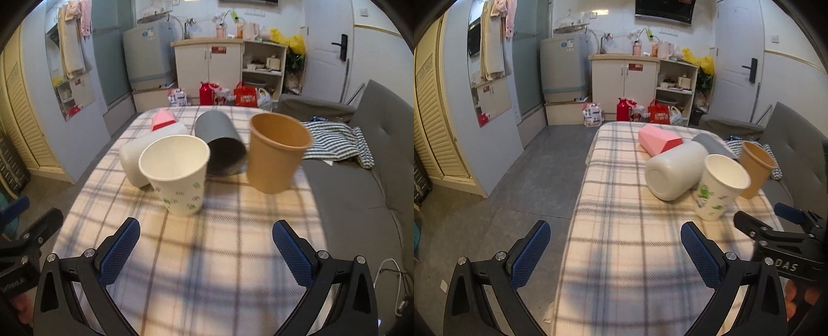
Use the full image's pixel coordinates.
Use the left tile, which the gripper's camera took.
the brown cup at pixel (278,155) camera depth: 6.4 inches
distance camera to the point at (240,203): 8.1 inches
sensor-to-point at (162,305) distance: 4.6 inches
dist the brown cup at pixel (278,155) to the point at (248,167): 2.4 inches
